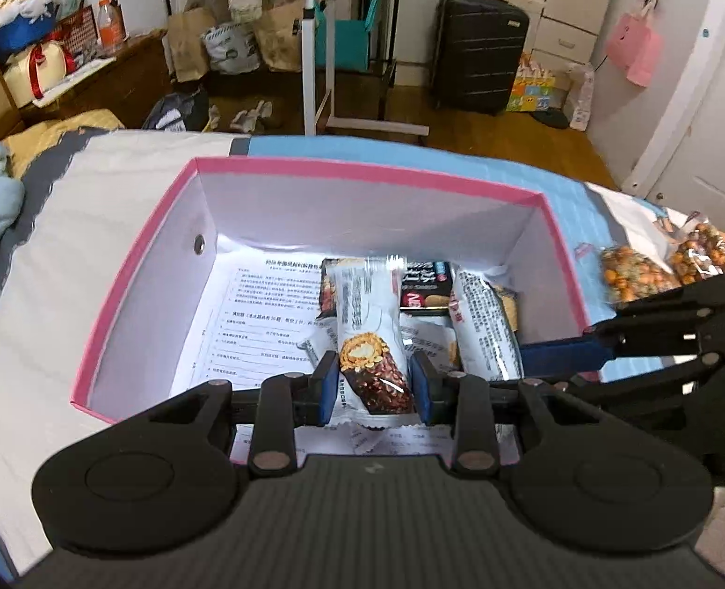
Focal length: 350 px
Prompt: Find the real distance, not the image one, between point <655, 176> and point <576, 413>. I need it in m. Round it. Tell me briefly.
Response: The estimated distance from point <576, 413> to point <655, 176> is 1.55 m.

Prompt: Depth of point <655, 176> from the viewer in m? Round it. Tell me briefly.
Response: Relative to the camera, point <655, 176> sits at a depth of 0.99 m.

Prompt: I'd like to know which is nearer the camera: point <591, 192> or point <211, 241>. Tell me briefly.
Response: In the depth comparison of point <591, 192> and point <211, 241>, the closer one is point <211, 241>.

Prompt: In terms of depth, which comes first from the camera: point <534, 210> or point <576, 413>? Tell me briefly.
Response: Depth-wise, of point <534, 210> and point <576, 413>, the nearer is point <576, 413>.

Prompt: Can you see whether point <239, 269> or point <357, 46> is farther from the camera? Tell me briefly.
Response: Comparing point <239, 269> with point <357, 46>, the object at greater depth is point <357, 46>.

